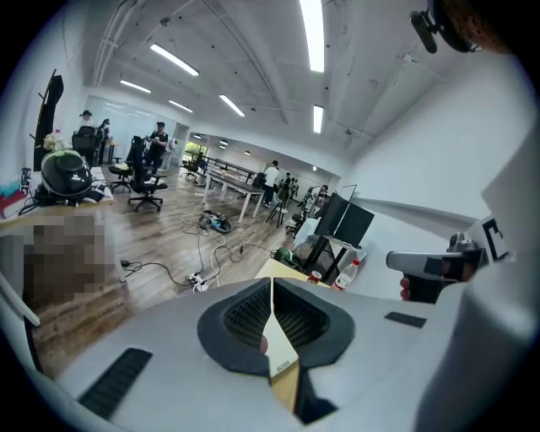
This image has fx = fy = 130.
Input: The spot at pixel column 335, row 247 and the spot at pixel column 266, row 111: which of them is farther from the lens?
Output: the spot at pixel column 266, row 111
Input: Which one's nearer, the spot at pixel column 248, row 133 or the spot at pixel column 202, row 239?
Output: the spot at pixel column 202, row 239
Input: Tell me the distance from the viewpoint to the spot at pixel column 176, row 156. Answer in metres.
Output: 4.70 m
